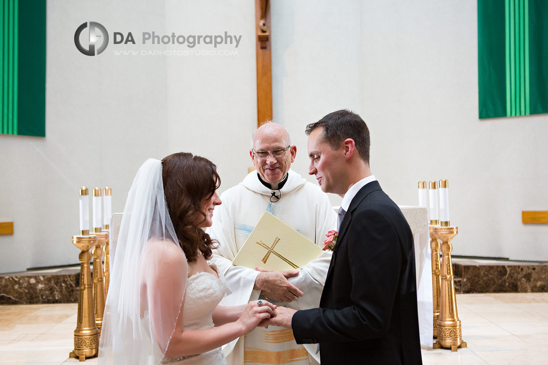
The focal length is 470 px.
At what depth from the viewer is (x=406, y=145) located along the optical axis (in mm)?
7684

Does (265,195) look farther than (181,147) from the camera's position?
No

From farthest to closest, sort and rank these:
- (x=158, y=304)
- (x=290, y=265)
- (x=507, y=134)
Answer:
(x=507, y=134) → (x=290, y=265) → (x=158, y=304)

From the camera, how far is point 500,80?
7.31 meters

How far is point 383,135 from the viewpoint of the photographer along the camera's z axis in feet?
25.5

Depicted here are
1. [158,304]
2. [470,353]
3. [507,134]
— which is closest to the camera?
[158,304]

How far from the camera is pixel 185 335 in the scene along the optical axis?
6.05ft

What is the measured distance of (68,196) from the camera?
7.38 meters

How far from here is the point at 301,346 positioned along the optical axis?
2803 mm

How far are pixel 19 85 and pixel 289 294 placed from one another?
6417mm

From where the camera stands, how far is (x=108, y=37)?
756 centimetres

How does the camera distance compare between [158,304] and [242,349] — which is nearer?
[158,304]

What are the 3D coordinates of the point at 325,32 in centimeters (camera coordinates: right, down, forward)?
(84, -245, 768)

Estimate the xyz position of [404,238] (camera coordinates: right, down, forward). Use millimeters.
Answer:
(481, 206, 1734)

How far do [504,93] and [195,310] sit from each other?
6.91 meters

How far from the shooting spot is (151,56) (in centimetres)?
761

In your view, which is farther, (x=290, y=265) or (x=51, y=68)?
(x=51, y=68)

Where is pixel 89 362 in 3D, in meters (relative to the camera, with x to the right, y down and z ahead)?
(-1.70, 1.66, 4.32)

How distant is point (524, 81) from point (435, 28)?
1617mm

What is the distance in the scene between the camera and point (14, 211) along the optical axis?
23.1 feet

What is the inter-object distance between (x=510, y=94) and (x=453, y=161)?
130cm

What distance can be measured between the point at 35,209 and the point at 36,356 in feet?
10.9

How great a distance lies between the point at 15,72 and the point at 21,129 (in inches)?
34.1
